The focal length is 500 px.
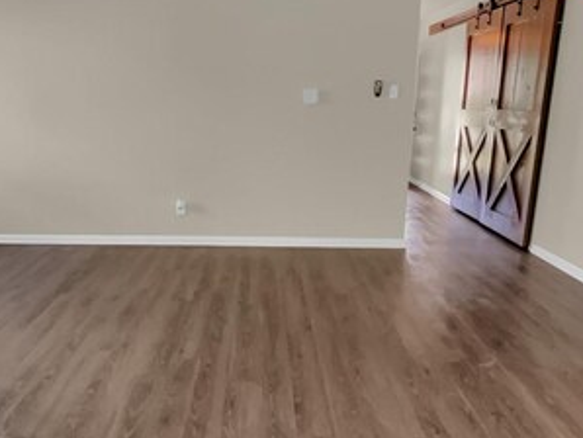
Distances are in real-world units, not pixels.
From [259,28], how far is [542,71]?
2.30 metres

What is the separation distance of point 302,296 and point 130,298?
1144mm

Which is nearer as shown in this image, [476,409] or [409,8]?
[476,409]

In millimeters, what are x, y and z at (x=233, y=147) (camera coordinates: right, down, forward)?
(-529, -611, 4297)

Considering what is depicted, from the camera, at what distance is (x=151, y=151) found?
4.25m

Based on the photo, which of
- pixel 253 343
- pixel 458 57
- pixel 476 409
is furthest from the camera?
pixel 458 57

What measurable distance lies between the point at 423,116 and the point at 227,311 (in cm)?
539

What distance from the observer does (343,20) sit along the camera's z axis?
417 cm

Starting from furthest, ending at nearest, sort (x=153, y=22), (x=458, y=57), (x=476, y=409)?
(x=458, y=57)
(x=153, y=22)
(x=476, y=409)

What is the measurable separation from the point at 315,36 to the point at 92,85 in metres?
1.89

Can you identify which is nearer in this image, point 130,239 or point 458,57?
point 130,239

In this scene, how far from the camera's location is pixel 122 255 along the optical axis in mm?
4125

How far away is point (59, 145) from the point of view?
4.16 metres

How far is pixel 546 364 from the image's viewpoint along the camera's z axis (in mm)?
2675

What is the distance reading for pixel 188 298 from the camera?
3.28 metres

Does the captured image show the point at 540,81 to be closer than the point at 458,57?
Yes

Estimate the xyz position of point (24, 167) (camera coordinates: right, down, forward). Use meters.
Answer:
(-2.36, -0.45, 4.19)

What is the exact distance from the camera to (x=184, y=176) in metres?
4.33

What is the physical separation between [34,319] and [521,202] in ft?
13.2

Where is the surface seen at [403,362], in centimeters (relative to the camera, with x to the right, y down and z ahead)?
(54, 72, 260)

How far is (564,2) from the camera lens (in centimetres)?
412

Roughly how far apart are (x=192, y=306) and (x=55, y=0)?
9.05 feet

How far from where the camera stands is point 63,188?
427 centimetres
